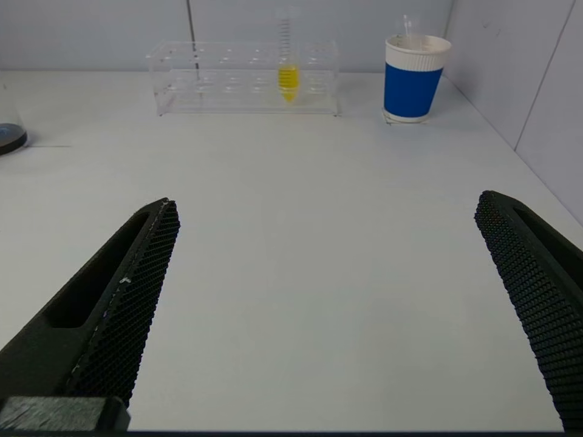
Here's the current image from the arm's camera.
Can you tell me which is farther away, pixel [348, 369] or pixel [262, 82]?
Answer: pixel [262, 82]
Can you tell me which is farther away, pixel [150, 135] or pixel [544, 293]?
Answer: pixel [150, 135]
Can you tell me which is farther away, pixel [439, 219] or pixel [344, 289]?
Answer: pixel [439, 219]
